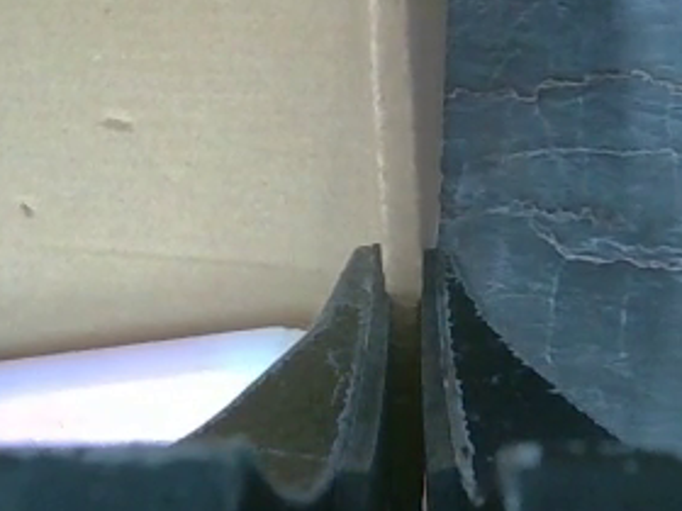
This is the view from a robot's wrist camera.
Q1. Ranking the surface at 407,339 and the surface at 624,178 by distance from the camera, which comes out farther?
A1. the surface at 624,178

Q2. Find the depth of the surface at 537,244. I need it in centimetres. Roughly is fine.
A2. ~18 centimeters

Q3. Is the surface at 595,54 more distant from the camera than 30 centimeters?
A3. no

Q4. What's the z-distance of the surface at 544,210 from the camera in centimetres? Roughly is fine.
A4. ~17 centimeters

